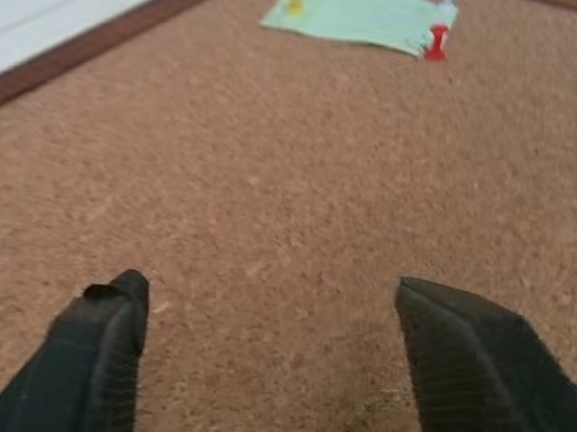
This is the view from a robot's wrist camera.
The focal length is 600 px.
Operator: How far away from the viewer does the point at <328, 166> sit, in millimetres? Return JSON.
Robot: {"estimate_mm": 185}
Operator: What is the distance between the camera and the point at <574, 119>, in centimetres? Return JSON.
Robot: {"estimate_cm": 20.9}
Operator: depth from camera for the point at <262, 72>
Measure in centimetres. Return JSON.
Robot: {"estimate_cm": 22.6}
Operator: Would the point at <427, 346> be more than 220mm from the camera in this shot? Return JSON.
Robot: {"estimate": false}
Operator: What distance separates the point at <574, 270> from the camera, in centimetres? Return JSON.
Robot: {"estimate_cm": 15.8}
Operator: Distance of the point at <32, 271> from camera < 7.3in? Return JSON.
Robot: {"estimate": true}
